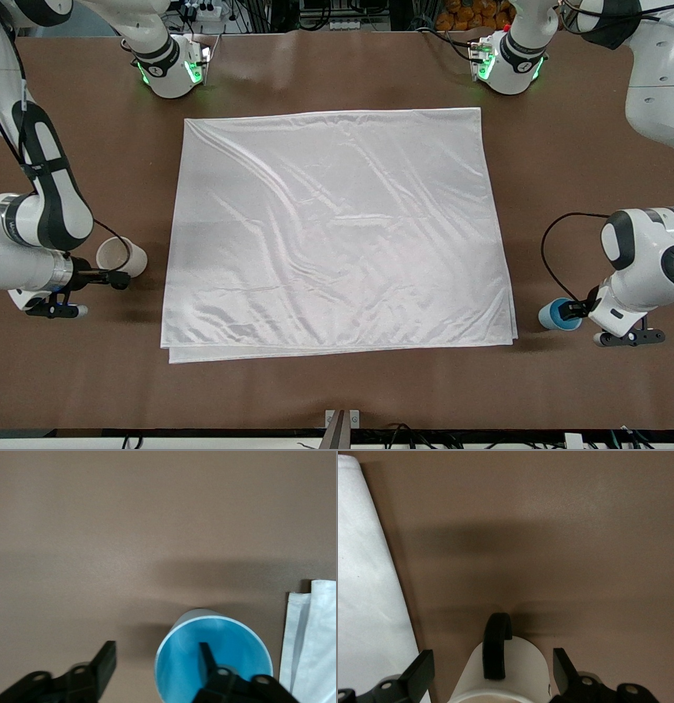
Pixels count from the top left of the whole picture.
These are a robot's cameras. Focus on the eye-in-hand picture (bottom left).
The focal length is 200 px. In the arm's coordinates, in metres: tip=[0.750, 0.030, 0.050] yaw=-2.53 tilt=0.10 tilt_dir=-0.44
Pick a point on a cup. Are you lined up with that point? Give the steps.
Cup: pixel (237, 647)
Where the gripper would land: (156, 656)
Gap right in the picture ≈ 0.070 m
Gap up in the picture ≈ -0.001 m
Picture right, in the arm's axes = (cos(yaw), sin(yaw)) = (cos(-2.53), sin(-2.53)) = (-0.819, -0.574)
Picture up, in the arm's axes = (-sin(yaw), cos(yaw)) = (0.574, -0.819)
Move = gap right · picture right + gap up · picture up = 0.070 · (-0.819, -0.574) + (-0.001) · (0.574, -0.819) = (-0.058, -0.039) m
Goal = tip + move = (0.750, 0.030) + (-0.058, -0.039) = (0.692, -0.009) m
Distance to move = √((-0.058)² + (-0.039)²) = 0.070 m
Lined up (within 0.02 m)? 0.070 ≥ 0.02, so no
